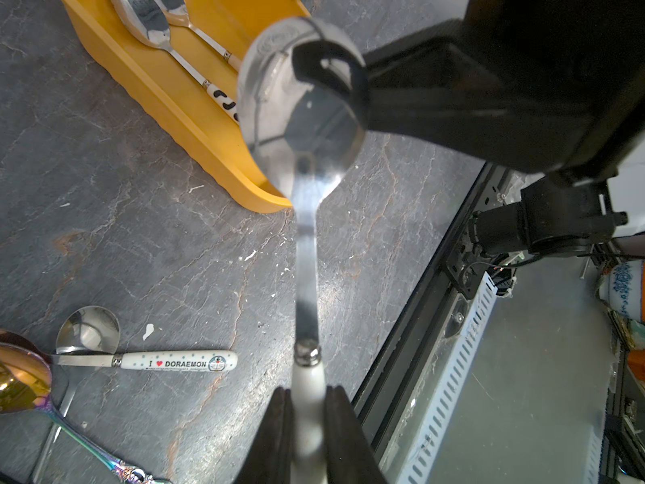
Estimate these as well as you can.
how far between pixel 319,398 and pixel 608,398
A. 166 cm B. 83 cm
B.
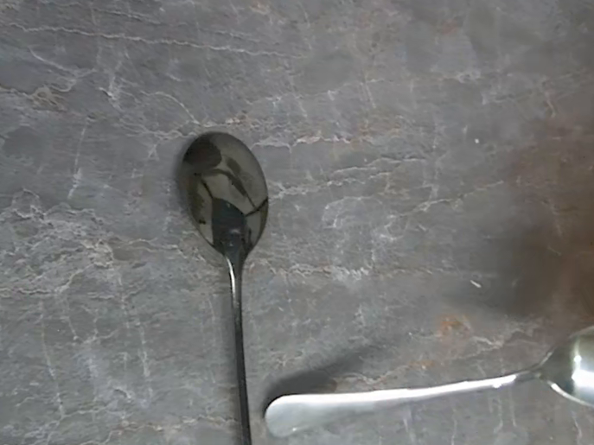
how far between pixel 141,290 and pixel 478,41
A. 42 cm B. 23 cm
B.
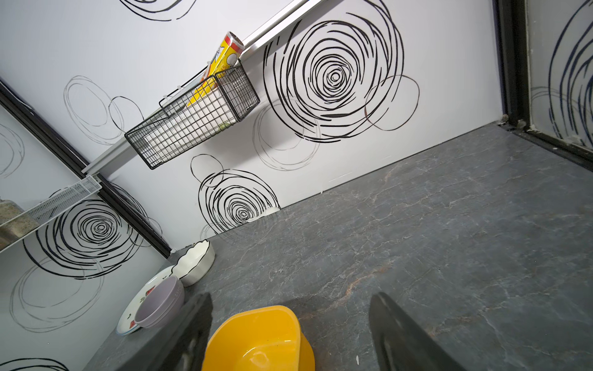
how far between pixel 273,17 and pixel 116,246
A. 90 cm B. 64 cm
A.
